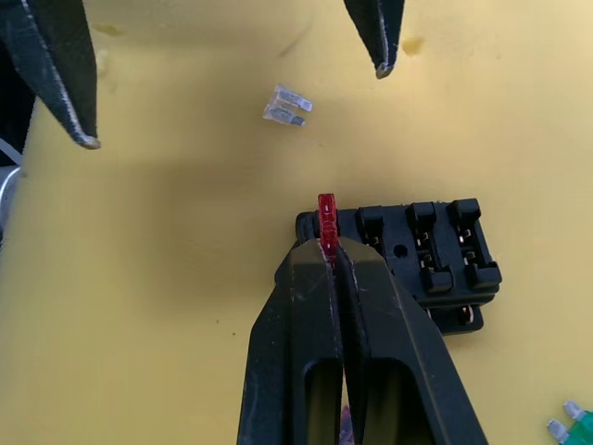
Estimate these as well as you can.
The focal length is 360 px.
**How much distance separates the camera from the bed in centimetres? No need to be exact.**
no bed visible

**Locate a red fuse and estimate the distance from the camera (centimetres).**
(326, 216), 11 centimeters

